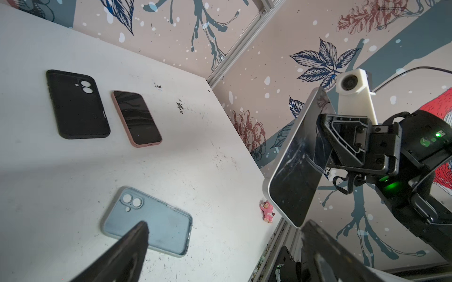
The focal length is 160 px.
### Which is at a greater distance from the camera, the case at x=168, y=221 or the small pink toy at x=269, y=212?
The small pink toy

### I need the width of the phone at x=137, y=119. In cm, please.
~7 centimetres

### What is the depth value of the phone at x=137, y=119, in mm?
~380 millimetres

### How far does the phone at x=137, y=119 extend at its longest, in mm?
~150 millimetres

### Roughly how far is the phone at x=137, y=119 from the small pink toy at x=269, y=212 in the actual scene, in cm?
~47 centimetres

